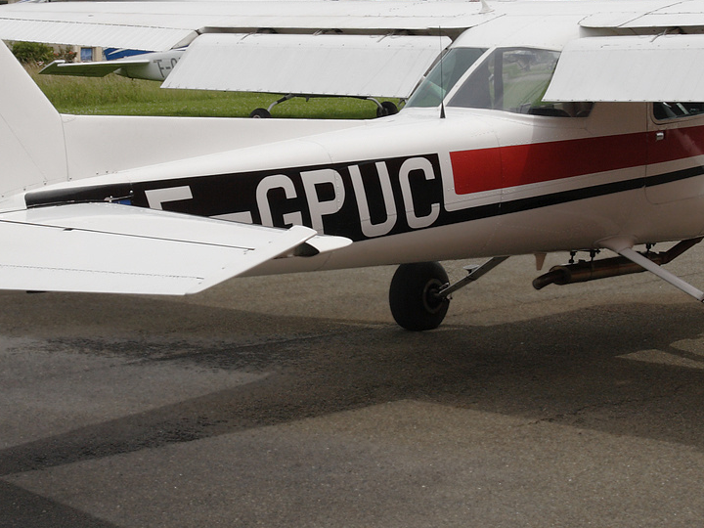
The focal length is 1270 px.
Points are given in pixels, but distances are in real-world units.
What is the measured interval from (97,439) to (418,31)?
13.1ft

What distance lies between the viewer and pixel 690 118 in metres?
8.69

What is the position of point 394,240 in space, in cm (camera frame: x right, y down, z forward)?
(24, -14, 709)

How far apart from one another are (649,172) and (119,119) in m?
3.92

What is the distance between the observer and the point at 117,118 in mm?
6265

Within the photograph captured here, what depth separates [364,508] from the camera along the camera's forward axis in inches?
230

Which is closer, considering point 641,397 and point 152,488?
point 152,488

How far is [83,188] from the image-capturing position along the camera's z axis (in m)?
5.89

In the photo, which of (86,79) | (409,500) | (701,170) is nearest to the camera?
(409,500)

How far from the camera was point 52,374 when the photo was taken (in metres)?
8.25

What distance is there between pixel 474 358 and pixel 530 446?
2038 mm

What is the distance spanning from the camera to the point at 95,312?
33.4 ft

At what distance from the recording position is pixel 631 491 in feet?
19.9

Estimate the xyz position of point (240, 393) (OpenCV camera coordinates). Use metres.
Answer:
(-0.69, 0.79, 7.86)

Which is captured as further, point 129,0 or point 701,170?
point 129,0

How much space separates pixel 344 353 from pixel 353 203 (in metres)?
2.31

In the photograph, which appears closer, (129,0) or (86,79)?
(129,0)

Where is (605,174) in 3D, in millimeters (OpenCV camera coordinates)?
(1649, -582, 8205)

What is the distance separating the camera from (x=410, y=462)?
6546mm

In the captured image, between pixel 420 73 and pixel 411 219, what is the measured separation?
1923 millimetres

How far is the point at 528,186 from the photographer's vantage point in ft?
25.5

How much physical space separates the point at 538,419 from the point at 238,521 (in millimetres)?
2253

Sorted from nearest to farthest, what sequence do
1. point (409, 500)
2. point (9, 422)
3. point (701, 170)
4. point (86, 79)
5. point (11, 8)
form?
point (409, 500)
point (9, 422)
point (701, 170)
point (11, 8)
point (86, 79)
